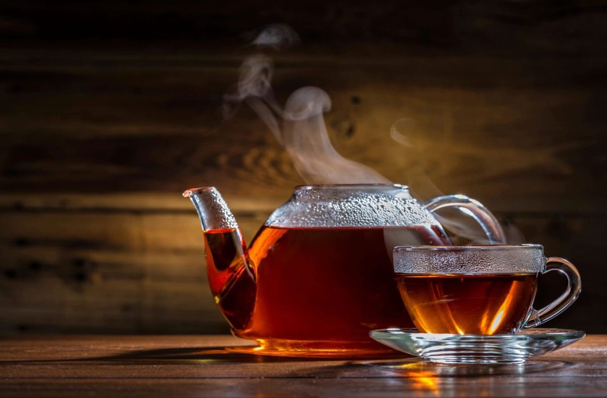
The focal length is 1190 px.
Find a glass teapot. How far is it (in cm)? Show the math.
Location: (322, 264)
Edges: (212, 289), (496, 223)
Apparent size = √((496 − 212)² + (289 − 223)²) = 292 px
Physical size ≈ 20.4 cm
Distance = focal length × physical size ÷ apparent size = 1190 × 20.4 ÷ 292 = 83.1 cm
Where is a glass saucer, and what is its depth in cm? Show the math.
Location: (476, 344)
Edges: (371, 337), (584, 335)
Apparent size = √((584 − 371)² + (337 − 335)²) = 213 px
Physical size ≈ 13.4 cm
Distance = focal length × physical size ÷ apparent size = 1190 × 13.4 ÷ 213 = 74.9 cm
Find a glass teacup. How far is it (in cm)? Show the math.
Location: (477, 286)
Edges: (399, 286), (579, 290)
Apparent size = √((579 − 399)² + (290 − 286)²) = 180 px
Physical size ≈ 11.8 cm
Distance = focal length × physical size ÷ apparent size = 1190 × 11.8 ÷ 180 = 78.0 cm
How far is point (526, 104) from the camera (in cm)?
118.5
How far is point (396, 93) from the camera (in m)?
1.187
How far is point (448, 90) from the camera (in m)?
1.185
